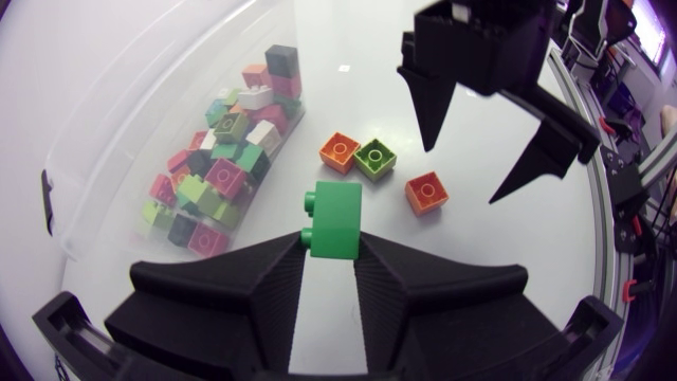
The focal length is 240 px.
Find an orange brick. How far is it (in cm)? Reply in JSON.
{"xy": [336, 151], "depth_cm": 25.3}
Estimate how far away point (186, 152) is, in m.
0.140
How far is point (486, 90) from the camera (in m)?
0.073
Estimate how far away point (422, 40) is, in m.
0.086
